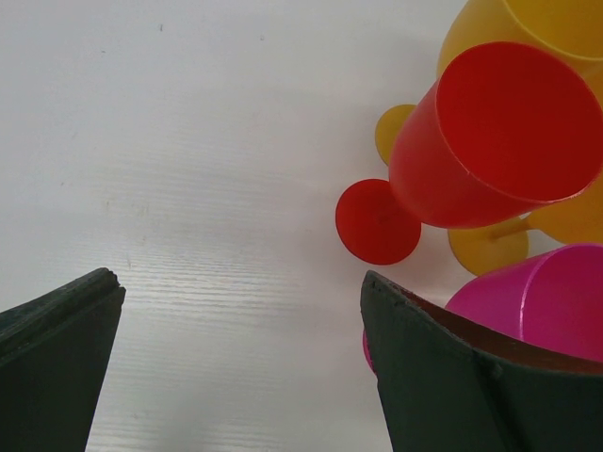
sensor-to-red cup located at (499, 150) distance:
22.0 centimeters
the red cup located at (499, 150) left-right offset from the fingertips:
right by 13.9 centimeters
